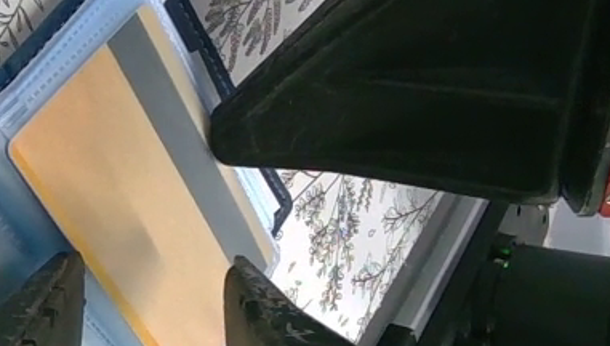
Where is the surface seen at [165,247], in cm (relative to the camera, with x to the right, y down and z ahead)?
(-3.4, 1.8, 16.5)

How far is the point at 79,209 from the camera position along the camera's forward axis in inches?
5.53

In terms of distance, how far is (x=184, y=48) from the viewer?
0.173 metres

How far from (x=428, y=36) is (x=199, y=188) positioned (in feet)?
0.211

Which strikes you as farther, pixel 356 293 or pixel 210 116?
pixel 356 293

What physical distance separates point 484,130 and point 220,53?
74 mm

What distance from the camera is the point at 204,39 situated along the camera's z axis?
0.611 ft

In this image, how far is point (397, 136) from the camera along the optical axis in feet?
0.560

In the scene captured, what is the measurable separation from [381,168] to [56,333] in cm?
9.2

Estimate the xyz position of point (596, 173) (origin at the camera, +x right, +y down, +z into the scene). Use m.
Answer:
(0.057, 0.000, 0.153)

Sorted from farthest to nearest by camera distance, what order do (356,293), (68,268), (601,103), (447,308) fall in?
(447,308)
(356,293)
(601,103)
(68,268)

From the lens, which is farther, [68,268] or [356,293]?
[356,293]

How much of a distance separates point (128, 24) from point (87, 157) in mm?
32

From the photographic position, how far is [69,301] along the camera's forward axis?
119 mm

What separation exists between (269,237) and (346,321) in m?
0.085

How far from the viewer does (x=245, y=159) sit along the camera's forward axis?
0.175 metres

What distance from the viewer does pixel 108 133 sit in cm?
14.6

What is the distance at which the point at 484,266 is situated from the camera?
1.214 feet

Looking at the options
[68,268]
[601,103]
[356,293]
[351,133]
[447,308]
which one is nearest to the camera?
[68,268]

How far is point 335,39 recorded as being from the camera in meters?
0.158

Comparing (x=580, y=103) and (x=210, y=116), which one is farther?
(x=210, y=116)

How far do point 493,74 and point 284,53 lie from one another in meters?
0.046

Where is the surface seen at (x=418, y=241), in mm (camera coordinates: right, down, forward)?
(49, 31, 330)
